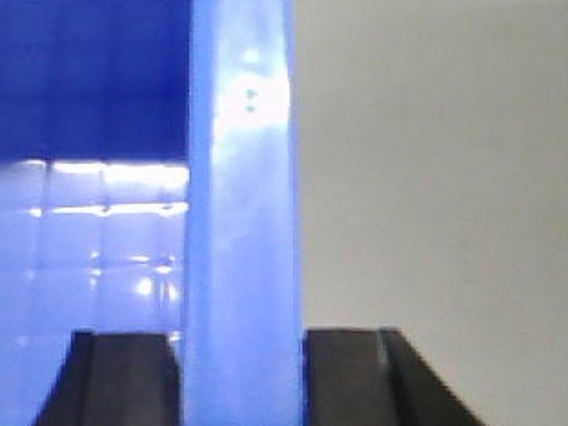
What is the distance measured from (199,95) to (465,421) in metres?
0.056

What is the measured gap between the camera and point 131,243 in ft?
0.928

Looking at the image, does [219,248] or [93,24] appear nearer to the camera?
[219,248]

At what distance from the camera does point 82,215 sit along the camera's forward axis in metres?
0.291

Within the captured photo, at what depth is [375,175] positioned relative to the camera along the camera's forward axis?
142.9cm

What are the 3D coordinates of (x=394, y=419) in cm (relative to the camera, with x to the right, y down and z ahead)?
(1.1, 2.1, 9.7)

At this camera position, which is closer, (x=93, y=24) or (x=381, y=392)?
(x=381, y=392)

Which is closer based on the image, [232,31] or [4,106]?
[232,31]

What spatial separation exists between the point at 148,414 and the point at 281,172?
3.4 cm

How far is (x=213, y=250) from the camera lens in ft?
0.347

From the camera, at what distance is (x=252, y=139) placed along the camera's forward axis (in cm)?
11.1

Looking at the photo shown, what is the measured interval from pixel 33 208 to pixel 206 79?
0.187 meters

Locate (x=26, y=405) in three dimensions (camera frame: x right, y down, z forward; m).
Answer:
(-0.082, 0.061, 0.288)

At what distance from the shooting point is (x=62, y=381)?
10.2 cm

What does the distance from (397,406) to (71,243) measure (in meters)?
0.206

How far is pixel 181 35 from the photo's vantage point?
310mm

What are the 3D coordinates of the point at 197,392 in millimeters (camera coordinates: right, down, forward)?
(-10, 21, 105)

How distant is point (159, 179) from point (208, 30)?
0.566ft

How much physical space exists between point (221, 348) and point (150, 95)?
0.700 feet

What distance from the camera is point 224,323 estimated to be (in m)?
0.103

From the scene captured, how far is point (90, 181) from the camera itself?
296 millimetres
